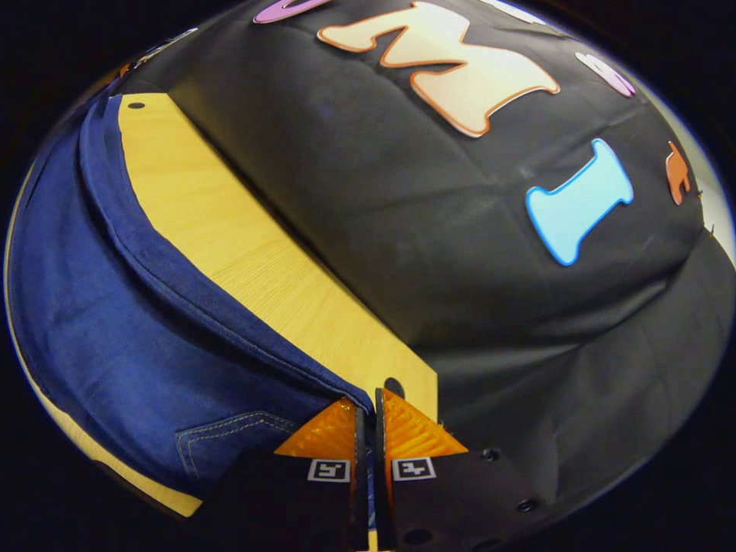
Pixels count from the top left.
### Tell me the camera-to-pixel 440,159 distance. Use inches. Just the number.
11.4

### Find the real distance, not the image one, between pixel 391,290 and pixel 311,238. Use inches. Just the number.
6.7

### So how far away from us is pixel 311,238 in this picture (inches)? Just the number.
15.9

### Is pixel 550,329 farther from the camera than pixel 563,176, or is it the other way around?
pixel 550,329

